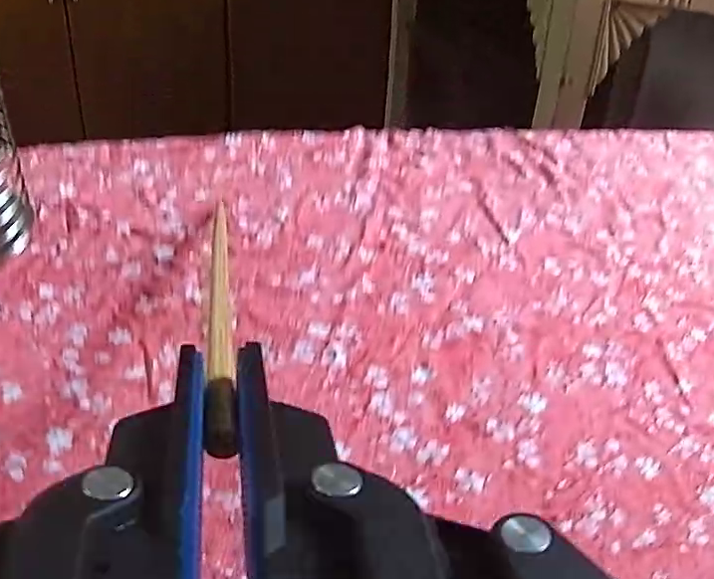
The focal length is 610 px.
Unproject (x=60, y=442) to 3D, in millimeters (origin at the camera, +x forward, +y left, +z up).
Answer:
(222, 116, -65)

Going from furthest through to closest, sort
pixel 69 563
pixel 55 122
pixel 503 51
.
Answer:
pixel 55 122
pixel 503 51
pixel 69 563

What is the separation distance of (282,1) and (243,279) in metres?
1.185

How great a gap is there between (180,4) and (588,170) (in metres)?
1.119

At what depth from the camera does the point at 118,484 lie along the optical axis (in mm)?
78

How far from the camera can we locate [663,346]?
0.992 feet

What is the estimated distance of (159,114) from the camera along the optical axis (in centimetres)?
141.0

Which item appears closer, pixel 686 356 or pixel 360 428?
pixel 360 428

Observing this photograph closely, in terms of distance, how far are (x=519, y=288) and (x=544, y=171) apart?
0.136 metres

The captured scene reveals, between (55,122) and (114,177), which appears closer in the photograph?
(114,177)

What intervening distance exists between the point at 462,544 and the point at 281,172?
0.336 metres

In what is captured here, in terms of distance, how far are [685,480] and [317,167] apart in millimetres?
293

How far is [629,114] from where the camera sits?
166.1 cm

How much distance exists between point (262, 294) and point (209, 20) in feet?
3.892

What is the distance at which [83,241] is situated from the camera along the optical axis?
317mm

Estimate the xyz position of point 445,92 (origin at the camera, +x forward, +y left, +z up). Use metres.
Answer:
(1.114, -0.178, 0.366)

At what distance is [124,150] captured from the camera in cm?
39.2

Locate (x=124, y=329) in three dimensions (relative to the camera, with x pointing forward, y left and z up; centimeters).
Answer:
(27.4, 10.8, -2.1)

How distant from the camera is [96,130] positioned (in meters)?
1.390

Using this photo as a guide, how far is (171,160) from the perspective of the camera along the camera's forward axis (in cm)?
38.8

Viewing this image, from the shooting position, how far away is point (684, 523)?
22.3 centimetres

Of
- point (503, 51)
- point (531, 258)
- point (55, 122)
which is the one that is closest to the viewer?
point (531, 258)

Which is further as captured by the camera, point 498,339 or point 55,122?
point 55,122
